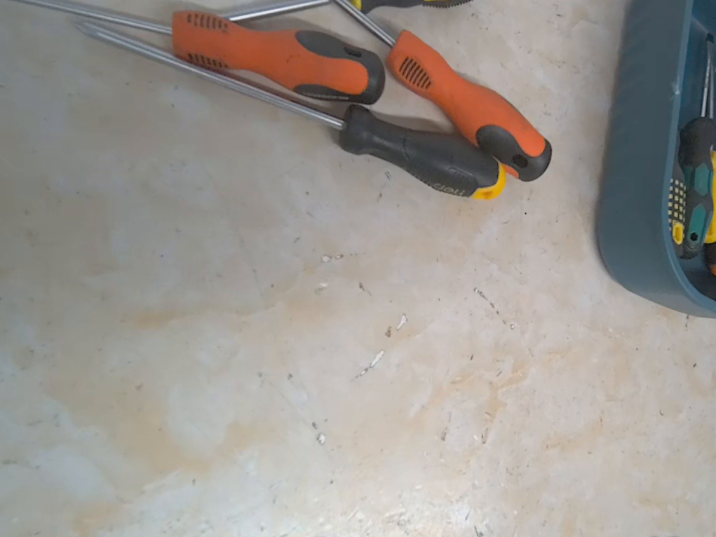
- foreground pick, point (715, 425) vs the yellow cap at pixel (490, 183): yellow cap at pixel (490, 183)
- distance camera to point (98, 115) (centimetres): 21
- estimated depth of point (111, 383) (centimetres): 21
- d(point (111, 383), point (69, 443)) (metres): 0.02
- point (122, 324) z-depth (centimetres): 21
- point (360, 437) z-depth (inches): 9
